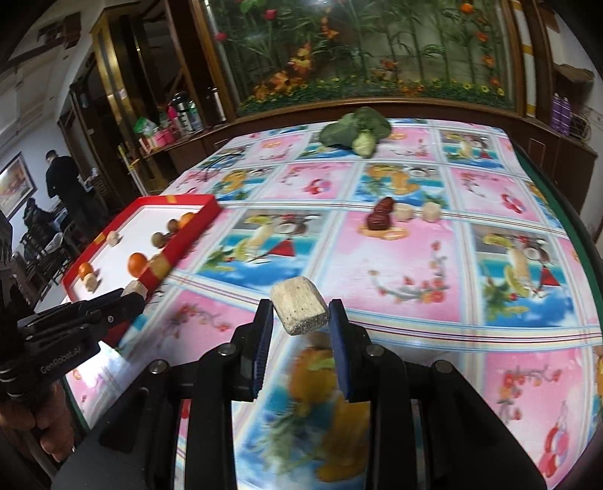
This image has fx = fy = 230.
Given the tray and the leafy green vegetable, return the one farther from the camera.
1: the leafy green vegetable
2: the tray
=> 1
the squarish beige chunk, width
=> 2.4 centimetres
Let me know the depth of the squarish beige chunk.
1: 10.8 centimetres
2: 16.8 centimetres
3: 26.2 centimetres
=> 1
